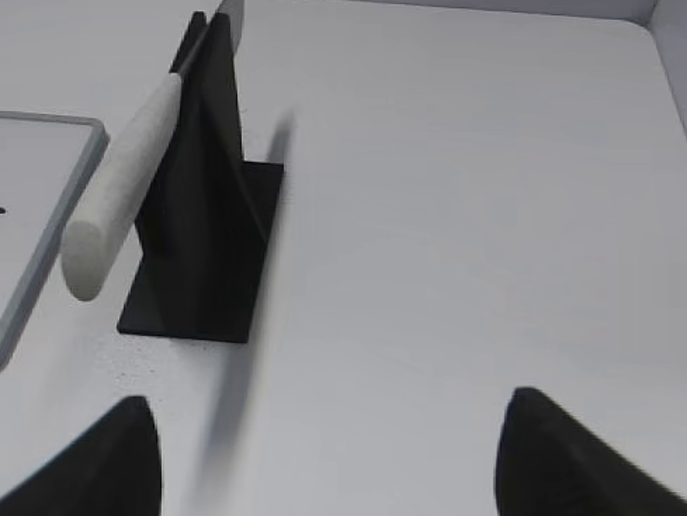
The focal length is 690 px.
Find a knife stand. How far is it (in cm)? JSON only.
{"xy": [204, 205], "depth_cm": 40.0}
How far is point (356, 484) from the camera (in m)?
0.369
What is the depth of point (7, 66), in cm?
56.8
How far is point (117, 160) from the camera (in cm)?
29.6
